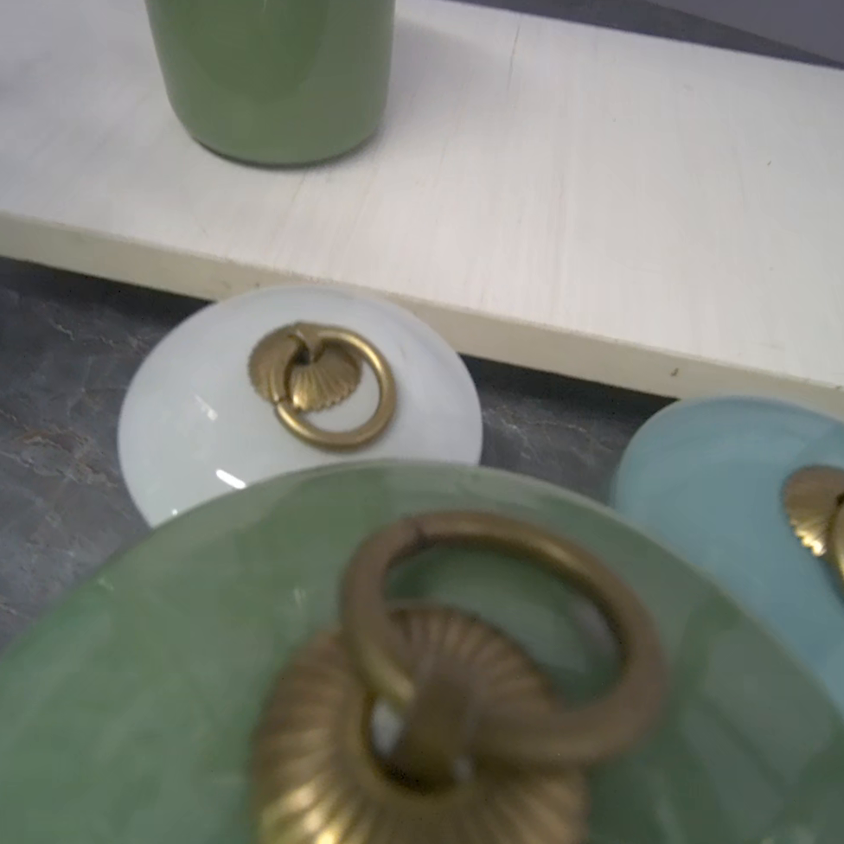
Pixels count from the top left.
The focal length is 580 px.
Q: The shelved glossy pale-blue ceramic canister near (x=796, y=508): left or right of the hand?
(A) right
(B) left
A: (A) right
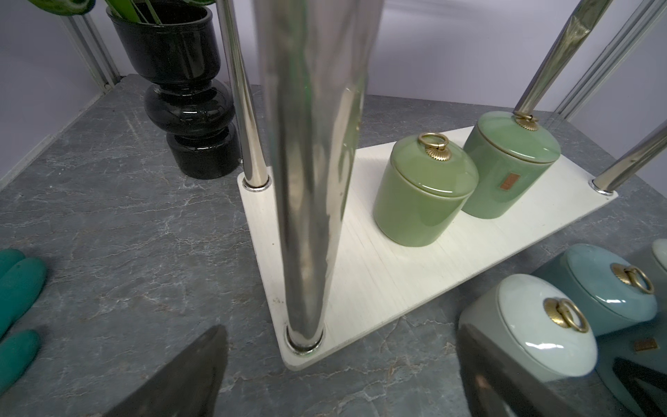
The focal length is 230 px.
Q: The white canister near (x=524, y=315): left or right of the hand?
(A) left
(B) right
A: (B) right
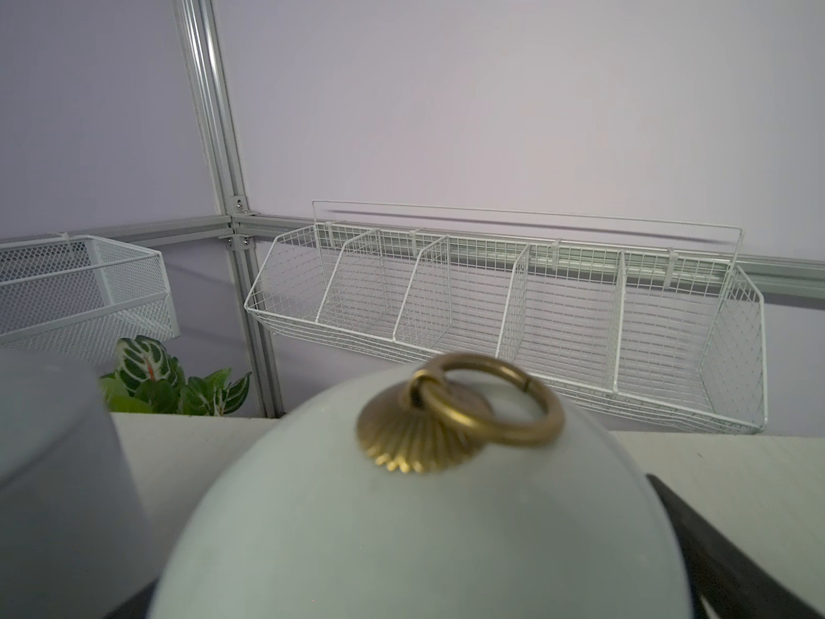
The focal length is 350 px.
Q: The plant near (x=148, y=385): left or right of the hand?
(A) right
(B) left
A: (B) left
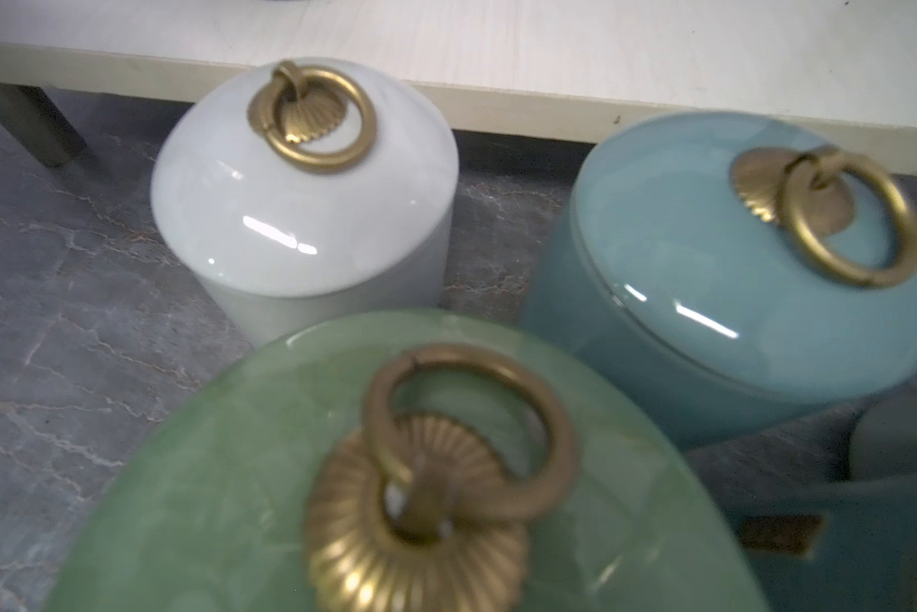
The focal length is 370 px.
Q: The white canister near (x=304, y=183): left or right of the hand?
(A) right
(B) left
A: (B) left
